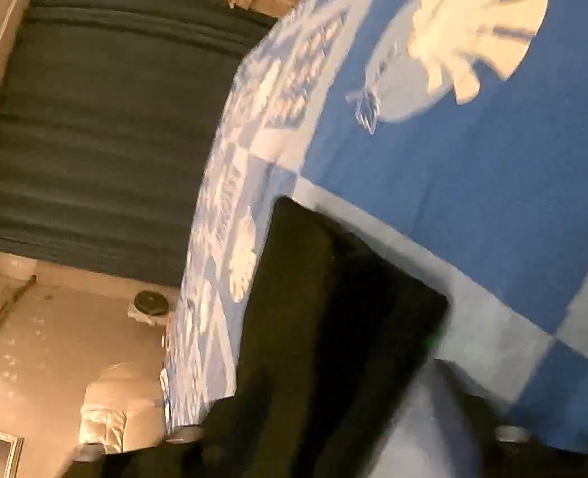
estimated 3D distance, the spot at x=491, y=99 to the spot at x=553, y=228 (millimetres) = 63
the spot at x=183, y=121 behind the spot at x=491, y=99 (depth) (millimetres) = 2650
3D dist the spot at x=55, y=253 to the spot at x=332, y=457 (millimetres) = 3579
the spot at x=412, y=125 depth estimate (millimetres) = 161
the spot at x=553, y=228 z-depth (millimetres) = 82
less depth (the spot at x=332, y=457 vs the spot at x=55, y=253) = spot at x=332, y=457
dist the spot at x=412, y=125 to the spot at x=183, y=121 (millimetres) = 2960
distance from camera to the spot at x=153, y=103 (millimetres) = 2646
